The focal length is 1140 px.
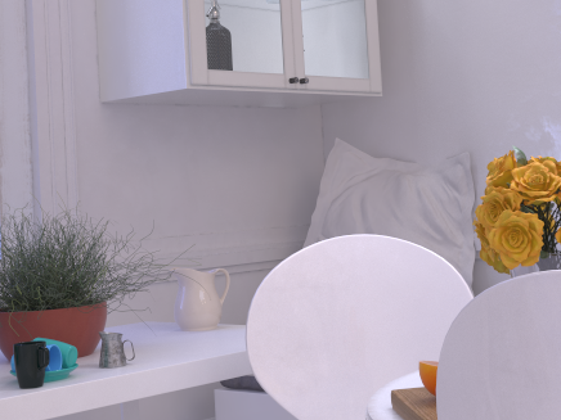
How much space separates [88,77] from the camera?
335 centimetres

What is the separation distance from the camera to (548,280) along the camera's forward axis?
1005 mm

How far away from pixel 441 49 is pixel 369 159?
0.45m

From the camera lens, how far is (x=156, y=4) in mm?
3175

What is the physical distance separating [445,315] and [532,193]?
682mm

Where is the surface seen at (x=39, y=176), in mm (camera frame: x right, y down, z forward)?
(-661, -96, 3229)

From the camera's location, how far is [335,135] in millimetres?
3999

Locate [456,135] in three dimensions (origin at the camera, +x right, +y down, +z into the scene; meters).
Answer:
(0.56, -0.24, 3.63)

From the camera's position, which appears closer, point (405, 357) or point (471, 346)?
point (471, 346)

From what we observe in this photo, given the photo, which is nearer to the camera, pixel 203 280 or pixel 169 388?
pixel 169 388

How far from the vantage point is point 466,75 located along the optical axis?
359cm

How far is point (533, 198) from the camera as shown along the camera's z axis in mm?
1548

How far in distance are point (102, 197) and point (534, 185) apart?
2018 millimetres

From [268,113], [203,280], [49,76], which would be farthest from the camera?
[268,113]

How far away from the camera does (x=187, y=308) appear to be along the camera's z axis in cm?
278

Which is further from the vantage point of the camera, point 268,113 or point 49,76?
point 268,113

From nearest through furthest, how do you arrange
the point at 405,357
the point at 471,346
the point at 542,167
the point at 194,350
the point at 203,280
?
1. the point at 471,346
2. the point at 542,167
3. the point at 405,357
4. the point at 194,350
5. the point at 203,280

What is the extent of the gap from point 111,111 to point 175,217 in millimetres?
393

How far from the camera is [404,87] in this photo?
3.77m

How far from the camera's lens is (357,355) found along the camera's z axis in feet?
7.28

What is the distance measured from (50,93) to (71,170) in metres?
0.22

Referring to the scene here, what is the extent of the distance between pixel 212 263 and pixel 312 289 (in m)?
1.44

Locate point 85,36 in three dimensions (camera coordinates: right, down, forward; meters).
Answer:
(-0.56, -0.50, 3.35)
